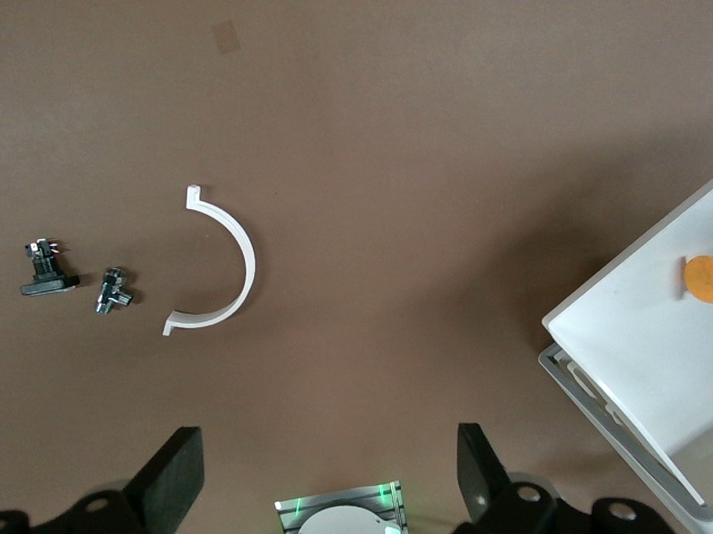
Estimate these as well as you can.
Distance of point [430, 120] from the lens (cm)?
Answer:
It's roughly 50.5 cm from the lens.
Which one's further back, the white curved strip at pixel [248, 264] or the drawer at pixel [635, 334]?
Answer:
the white curved strip
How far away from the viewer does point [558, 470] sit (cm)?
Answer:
Point [558, 470] sits about 68.3 cm away.
